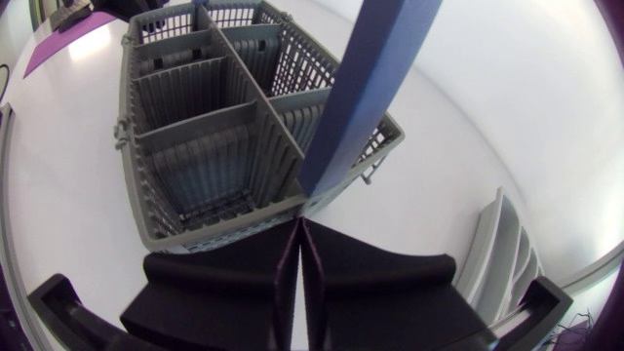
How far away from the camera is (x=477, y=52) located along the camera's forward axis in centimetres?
37.7

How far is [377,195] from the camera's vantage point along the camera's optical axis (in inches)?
9.84

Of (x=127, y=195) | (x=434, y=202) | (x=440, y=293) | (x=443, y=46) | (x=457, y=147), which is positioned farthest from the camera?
(x=443, y=46)

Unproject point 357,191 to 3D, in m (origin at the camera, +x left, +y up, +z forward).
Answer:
(-0.061, -0.031, 0.244)

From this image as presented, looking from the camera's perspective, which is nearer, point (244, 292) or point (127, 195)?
point (244, 292)

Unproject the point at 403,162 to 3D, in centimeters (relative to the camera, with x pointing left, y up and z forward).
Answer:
(-14.3, 0.3, 29.4)

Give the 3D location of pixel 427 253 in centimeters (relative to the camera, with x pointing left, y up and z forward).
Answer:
(-15.3, -11.1, 22.6)

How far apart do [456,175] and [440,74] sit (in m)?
0.326

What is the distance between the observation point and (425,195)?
0.900 feet

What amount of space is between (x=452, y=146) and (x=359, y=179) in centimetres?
26.6

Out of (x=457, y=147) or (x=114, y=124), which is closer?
(x=114, y=124)

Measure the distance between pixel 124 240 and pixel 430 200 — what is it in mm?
365

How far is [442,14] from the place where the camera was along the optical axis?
386 millimetres

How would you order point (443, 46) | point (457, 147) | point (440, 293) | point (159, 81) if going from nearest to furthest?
point (440, 293)
point (159, 81)
point (457, 147)
point (443, 46)

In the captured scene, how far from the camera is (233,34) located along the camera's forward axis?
7.53 inches

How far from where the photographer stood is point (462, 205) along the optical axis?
0.291m

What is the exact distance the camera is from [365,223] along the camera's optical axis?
0.225 meters

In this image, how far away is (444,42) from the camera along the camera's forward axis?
429mm

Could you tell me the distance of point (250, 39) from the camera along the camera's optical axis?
0.201 m

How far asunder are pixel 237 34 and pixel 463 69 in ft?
1.823

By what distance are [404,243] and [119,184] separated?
0.315m

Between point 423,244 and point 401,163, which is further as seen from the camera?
point 401,163

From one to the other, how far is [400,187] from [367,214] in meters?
0.070
